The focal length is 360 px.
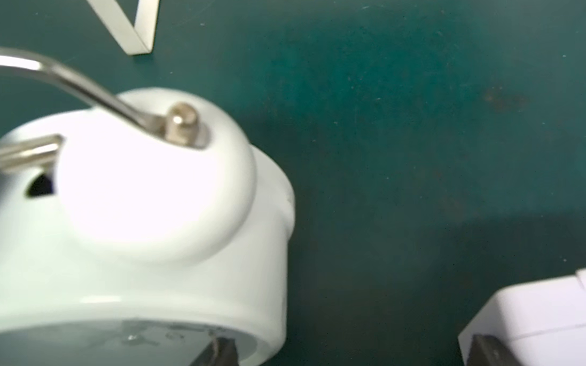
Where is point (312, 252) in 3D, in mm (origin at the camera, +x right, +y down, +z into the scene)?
(9, 28, 158)

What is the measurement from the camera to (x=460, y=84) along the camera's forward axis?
18.1 cm

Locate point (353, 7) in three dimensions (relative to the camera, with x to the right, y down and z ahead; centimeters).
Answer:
(3.9, -10.3, 21.7)

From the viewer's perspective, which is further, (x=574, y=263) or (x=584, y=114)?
(x=584, y=114)

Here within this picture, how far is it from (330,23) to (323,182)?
0.10 meters

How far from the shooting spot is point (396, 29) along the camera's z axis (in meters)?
0.20

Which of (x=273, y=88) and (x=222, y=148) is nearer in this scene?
(x=222, y=148)

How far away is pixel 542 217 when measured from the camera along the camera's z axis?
0.481 ft

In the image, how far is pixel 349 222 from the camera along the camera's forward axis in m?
0.16

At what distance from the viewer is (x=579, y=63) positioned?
17.5cm

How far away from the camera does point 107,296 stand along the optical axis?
78 mm

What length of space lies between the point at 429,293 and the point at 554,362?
6.9 centimetres

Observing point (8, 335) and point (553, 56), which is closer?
point (8, 335)

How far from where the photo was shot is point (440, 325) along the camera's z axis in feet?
0.45

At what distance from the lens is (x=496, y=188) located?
0.509 feet

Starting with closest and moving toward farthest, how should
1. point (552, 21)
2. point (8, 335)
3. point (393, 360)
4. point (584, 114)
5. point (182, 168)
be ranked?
1. point (182, 168)
2. point (8, 335)
3. point (393, 360)
4. point (584, 114)
5. point (552, 21)

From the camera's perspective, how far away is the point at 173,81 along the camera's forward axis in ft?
0.69

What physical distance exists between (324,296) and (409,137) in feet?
0.27

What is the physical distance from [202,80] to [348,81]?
82 millimetres

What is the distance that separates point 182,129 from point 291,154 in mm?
106

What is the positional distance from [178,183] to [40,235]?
32 millimetres

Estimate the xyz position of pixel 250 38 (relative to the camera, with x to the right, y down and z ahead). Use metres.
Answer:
(-0.024, -0.082, 0.217)

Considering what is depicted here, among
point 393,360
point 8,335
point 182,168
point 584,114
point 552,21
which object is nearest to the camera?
point 182,168
